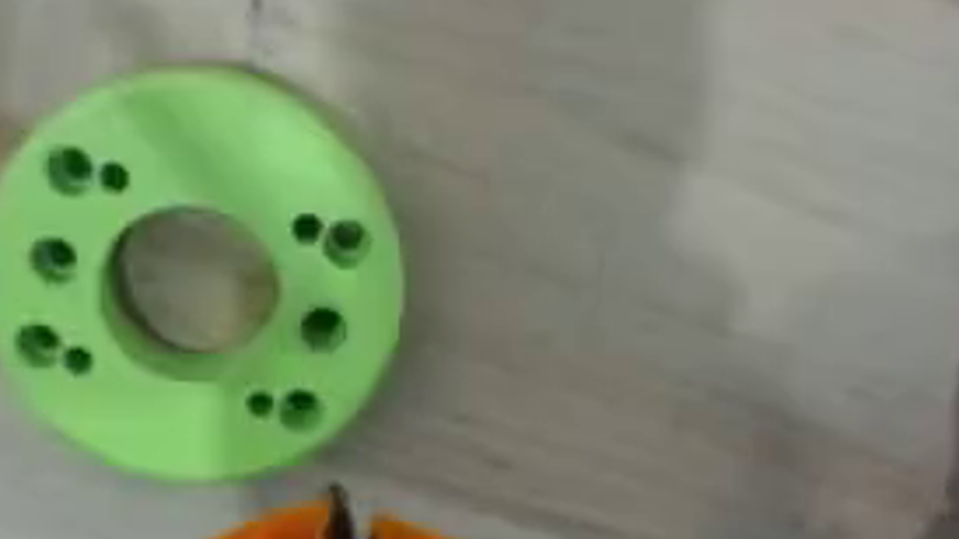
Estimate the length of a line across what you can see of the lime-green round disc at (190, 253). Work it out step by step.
True size ≈ 8.8 cm
Opposite edges: (190, 71), (190, 477)
Size in pixels = 477 - 71 = 406 px
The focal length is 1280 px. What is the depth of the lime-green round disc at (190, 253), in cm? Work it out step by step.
Depth = focal length × true size / size in pixels = 1280 × 8.8 / 406 = 27.7 cm
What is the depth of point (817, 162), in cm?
27.7
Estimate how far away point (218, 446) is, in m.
0.285
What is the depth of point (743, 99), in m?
0.272
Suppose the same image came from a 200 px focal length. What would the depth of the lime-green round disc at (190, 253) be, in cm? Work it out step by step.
Depth = focal length × true size / size in pixels = 200 × 8.8 / 406 = 4.3 cm
